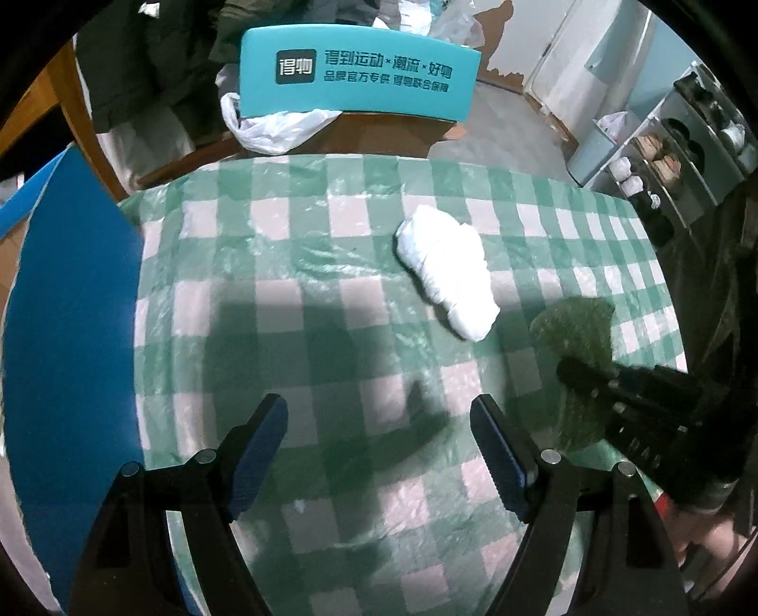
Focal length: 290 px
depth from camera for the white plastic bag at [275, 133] 31.0 cm
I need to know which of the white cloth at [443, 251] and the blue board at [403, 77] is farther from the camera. the blue board
